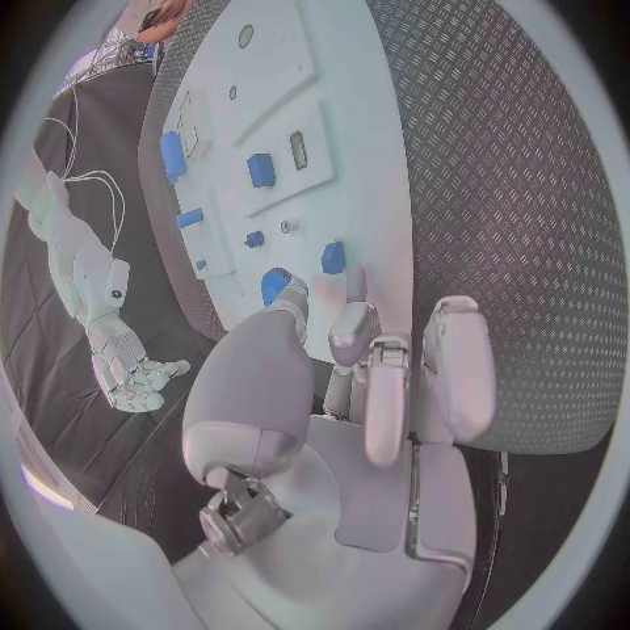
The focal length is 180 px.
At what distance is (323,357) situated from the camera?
227 millimetres

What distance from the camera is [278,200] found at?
14.9cm

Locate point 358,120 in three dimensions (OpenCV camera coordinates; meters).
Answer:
(0.029, -0.108, 0.092)

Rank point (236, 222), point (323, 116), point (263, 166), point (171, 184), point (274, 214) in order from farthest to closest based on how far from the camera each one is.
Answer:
point (171, 184), point (236, 222), point (274, 214), point (263, 166), point (323, 116)

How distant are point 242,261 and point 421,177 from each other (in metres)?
0.224

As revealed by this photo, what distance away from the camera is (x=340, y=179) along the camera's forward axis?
120 mm

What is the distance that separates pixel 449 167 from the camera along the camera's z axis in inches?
3.22

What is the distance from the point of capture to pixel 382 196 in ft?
0.364

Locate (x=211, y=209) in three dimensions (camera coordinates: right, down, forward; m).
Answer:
(-0.146, -0.118, 0.204)

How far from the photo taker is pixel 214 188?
0.194 m

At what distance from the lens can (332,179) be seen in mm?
118

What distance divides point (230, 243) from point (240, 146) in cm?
11.0

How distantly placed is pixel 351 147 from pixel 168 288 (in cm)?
119.3

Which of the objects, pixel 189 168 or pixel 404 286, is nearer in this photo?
pixel 404 286

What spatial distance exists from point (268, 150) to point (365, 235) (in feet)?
0.346

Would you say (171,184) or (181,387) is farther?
(181,387)

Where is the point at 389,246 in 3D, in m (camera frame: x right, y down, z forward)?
(0.055, -0.043, 0.125)

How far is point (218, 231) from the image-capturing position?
218 mm

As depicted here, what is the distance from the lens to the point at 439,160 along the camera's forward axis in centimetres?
8.4

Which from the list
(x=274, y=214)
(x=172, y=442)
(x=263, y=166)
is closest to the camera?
(x=263, y=166)

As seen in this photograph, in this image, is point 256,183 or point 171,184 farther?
point 171,184

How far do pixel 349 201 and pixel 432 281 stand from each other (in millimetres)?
82

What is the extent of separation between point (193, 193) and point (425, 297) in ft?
1.127
